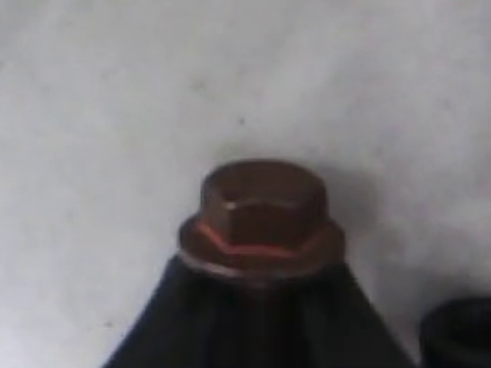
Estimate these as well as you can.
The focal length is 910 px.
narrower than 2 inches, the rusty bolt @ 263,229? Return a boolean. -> true
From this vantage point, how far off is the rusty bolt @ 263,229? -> 0.104 metres
